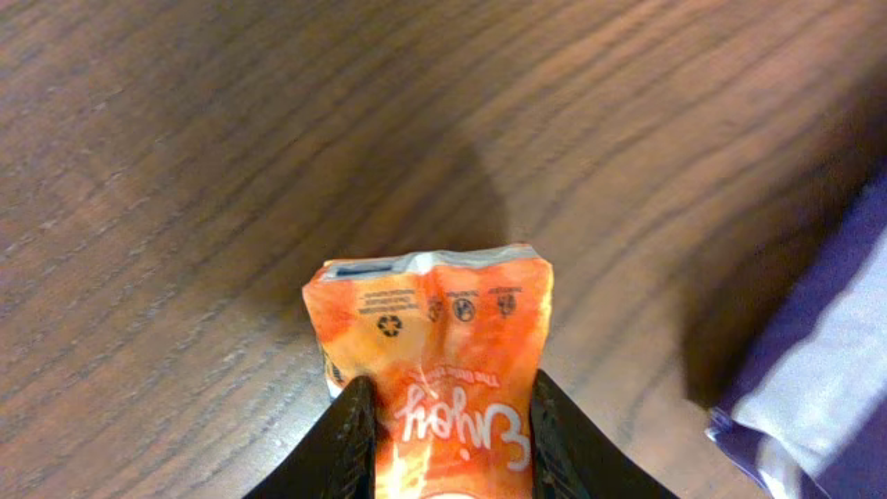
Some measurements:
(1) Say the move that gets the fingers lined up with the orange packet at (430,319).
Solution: Needs 0.2 centimeters left and 2.4 centimeters up to point at the orange packet at (430,319).
